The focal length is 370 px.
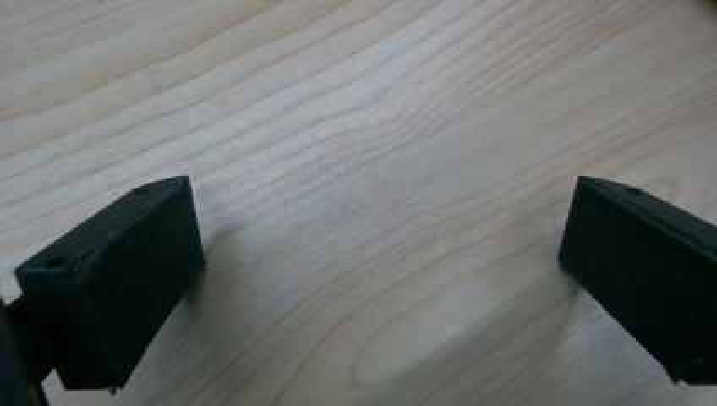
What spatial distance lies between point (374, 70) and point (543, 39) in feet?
0.21

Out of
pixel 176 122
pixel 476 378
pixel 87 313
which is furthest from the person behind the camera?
pixel 176 122

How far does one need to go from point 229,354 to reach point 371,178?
0.06 m

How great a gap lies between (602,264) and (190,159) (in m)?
0.11

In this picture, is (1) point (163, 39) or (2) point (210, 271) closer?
(2) point (210, 271)

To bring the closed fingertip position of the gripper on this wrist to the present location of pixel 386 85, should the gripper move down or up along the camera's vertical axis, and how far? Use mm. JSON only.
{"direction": "up", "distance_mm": 36}

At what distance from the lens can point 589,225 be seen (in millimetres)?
79

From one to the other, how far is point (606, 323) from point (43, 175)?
0.558 feet

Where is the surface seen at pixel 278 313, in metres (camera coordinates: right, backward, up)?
(-0.022, -0.099, -0.030)

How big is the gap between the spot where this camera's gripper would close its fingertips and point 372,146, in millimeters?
17

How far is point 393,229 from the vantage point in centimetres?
10.8

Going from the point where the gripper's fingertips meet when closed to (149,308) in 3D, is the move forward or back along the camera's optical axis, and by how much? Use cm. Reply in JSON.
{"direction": "back", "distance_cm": 3.8}

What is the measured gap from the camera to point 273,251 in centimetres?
10.5

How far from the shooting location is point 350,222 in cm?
10.8

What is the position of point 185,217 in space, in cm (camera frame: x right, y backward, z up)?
(-3.9, -8.1, -0.3)

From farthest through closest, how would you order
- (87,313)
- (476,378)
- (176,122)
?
(176,122) > (476,378) > (87,313)

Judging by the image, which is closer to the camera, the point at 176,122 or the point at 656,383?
the point at 656,383

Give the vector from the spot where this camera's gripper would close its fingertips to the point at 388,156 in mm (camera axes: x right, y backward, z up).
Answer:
(5, -8, 10)

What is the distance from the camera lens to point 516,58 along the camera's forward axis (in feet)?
0.43

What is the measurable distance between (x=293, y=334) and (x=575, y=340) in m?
0.08

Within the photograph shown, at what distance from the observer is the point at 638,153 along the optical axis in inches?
4.68

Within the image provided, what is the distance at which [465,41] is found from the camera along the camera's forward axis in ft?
0.44

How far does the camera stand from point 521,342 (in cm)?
9.8

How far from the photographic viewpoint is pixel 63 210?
0.11 meters

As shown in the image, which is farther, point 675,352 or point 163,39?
point 163,39

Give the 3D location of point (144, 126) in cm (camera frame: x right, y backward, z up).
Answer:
(-6.9, -11.8, 2.5)
